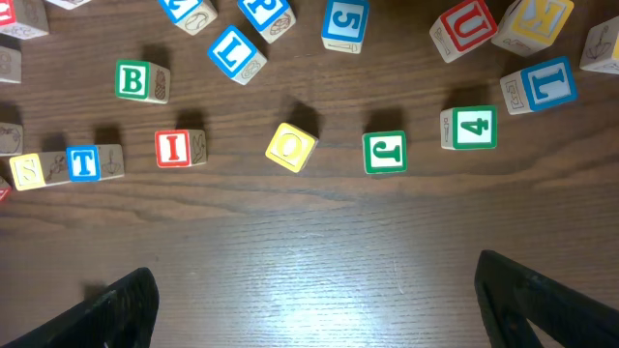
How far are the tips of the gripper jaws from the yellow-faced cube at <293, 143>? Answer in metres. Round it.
0.16
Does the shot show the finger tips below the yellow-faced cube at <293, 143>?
yes
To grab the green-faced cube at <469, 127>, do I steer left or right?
right
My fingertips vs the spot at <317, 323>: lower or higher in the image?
higher
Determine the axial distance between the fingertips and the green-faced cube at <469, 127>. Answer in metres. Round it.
0.14
